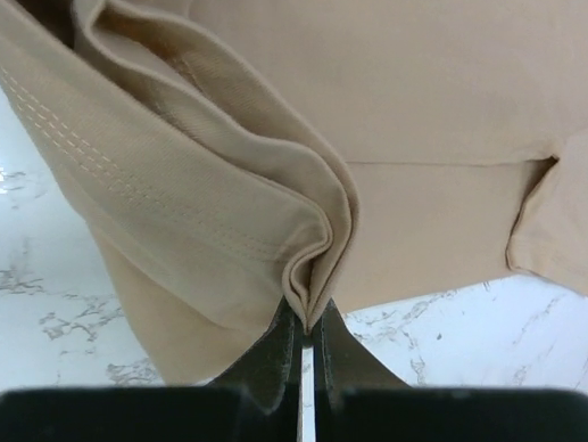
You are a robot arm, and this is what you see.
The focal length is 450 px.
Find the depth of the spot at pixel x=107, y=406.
34 millimeters.
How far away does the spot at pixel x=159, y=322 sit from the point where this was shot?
186 millimeters.
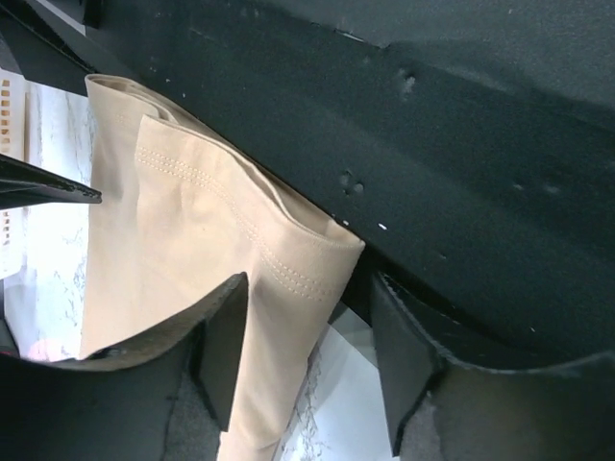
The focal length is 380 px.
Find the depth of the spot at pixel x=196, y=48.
187 millimeters.
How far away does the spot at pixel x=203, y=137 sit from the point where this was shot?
178 millimeters.
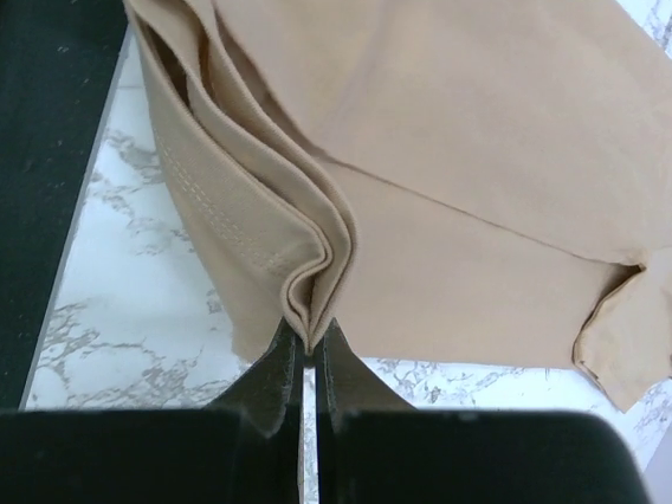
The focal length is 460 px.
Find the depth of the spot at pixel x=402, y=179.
223 millimeters.
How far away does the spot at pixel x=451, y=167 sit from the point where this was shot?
235 millimeters.
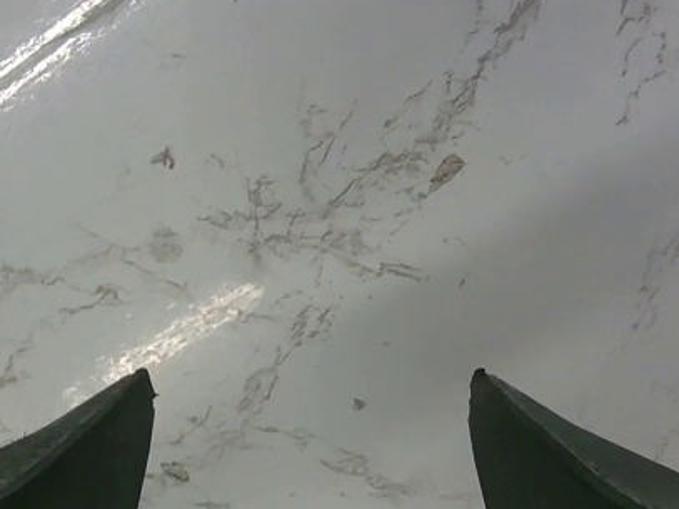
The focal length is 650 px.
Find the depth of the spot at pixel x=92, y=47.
228 millimeters.
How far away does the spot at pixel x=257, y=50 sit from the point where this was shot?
228 millimeters.
